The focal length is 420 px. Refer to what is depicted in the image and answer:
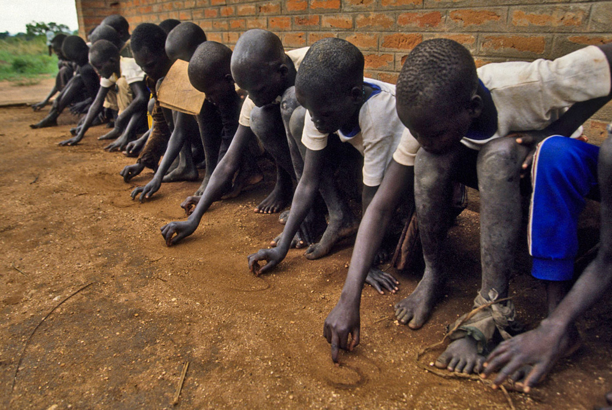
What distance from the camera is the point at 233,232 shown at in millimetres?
2471

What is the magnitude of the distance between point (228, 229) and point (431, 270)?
4.13 feet

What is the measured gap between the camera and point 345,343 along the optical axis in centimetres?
140

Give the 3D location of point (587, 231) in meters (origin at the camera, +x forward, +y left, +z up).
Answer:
(1.80, -1.19, -0.11)

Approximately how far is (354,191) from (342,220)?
0.94ft

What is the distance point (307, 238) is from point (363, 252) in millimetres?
758

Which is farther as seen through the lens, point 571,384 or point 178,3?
point 178,3

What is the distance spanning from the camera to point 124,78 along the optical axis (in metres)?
4.24

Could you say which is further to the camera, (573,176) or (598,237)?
(598,237)

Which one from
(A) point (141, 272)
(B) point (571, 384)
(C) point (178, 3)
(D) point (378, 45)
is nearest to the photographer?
(B) point (571, 384)

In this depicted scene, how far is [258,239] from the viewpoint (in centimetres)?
237

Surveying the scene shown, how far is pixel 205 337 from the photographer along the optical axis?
62.4 inches

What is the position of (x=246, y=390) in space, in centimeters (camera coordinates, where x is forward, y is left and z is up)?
(133, 19, -58)

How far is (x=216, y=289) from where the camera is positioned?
1.89m

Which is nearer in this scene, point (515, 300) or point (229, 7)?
point (515, 300)

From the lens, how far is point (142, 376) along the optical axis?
1.42 m

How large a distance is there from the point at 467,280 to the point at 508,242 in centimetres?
50

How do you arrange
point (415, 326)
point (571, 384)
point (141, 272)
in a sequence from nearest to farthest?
point (571, 384)
point (415, 326)
point (141, 272)

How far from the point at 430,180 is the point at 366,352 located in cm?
65

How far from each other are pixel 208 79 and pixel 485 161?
5.51 ft

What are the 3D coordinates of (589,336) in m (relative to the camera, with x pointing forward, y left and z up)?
(1.44, -0.96, -0.45)

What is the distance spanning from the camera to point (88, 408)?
51.6 inches

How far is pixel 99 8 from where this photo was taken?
257 inches
